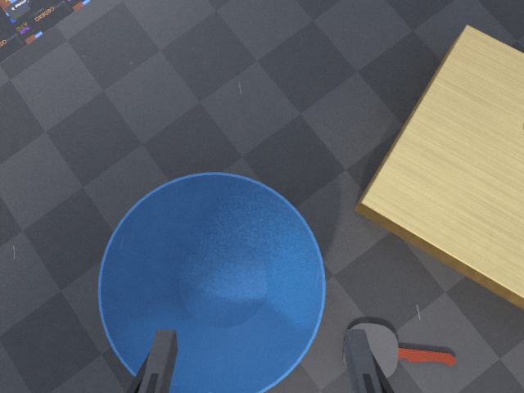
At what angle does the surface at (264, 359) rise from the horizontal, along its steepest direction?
57 deg
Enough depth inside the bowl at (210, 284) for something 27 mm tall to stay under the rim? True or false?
true
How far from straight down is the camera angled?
10 deg
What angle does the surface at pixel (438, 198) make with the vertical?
90 deg
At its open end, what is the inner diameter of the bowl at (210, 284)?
94 mm
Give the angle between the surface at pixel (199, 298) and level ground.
0 deg
